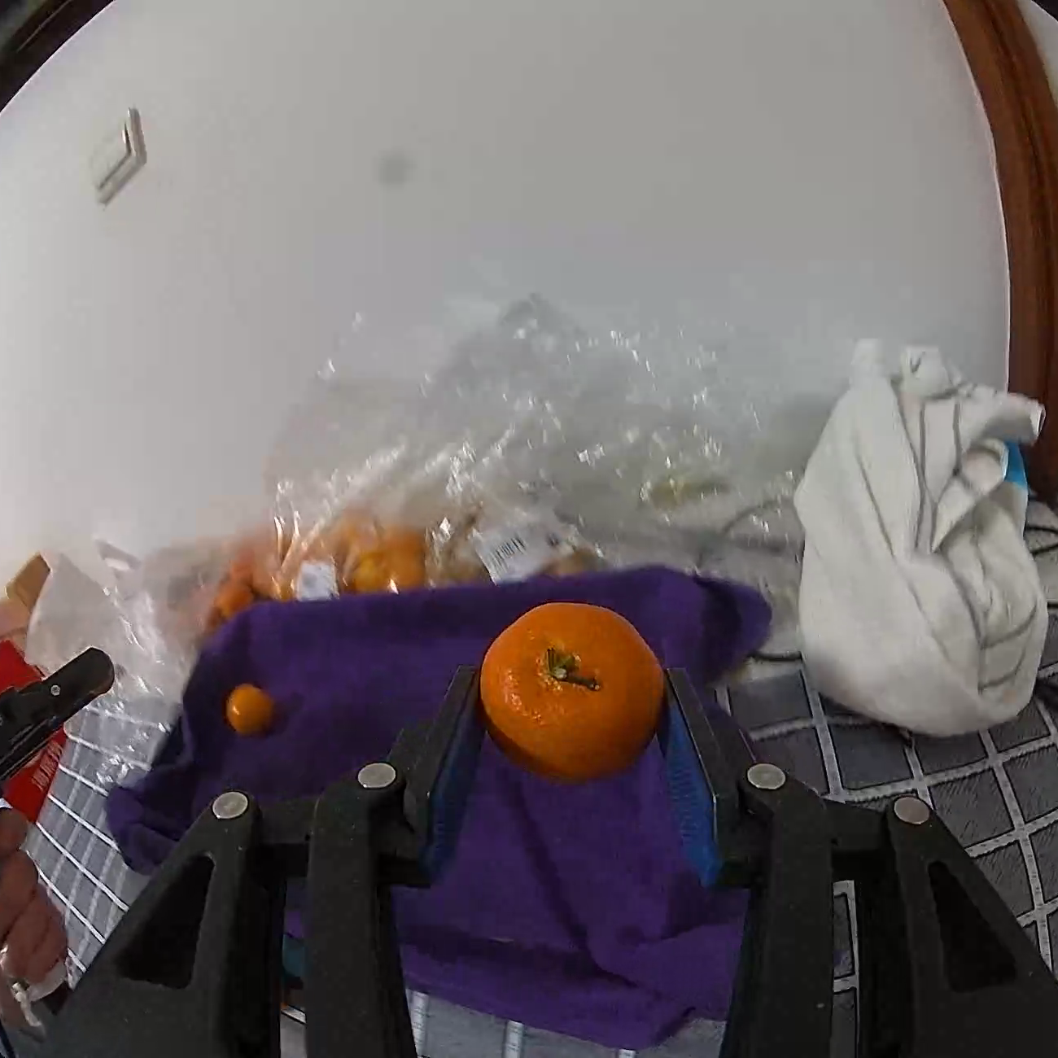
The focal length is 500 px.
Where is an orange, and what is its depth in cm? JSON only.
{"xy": [571, 684], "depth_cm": 10.2}
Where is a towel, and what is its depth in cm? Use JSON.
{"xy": [567, 916], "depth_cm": 15.7}
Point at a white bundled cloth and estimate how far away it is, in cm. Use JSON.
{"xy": [924, 618], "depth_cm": 15.4}
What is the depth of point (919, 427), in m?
0.189
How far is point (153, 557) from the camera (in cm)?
36.4
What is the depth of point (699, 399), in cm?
30.2
